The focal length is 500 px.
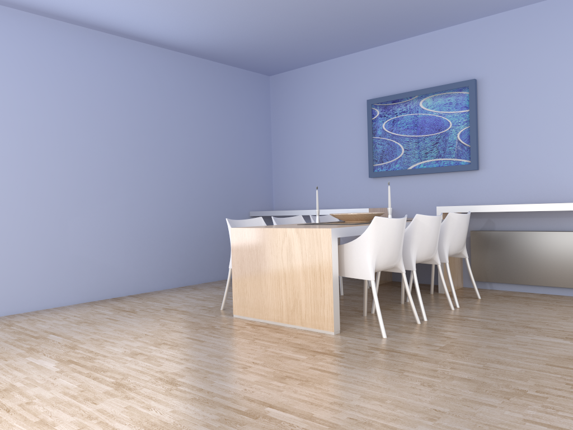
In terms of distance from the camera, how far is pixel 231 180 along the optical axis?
248 inches

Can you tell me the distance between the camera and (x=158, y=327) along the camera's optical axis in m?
3.69

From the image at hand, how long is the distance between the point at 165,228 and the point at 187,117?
1332mm

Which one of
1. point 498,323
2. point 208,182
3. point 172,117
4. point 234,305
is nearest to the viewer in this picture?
point 498,323

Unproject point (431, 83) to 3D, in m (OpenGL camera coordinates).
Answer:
(1.54, 1.40, -5.30)

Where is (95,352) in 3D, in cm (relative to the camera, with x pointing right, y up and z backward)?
(-119, -85, -308)

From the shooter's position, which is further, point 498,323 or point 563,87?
point 563,87

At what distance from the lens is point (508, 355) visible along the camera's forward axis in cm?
279

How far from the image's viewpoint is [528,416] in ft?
6.51

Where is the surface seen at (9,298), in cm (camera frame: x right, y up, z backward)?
(-242, -73, -433)

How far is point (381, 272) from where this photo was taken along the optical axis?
550 centimetres

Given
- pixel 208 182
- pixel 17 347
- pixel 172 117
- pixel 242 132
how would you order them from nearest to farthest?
pixel 17 347 → pixel 172 117 → pixel 208 182 → pixel 242 132

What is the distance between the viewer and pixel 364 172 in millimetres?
5885

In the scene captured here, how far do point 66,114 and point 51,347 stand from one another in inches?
95.9

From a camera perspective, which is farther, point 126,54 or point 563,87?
point 126,54

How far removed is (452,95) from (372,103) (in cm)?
95

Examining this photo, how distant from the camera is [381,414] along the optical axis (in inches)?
80.2

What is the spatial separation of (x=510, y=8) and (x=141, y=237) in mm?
4322

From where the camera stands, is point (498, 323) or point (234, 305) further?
point (234, 305)

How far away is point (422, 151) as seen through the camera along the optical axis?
209 inches

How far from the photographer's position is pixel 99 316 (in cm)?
418

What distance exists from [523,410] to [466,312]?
1.94 metres

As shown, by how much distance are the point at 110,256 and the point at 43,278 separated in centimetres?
68
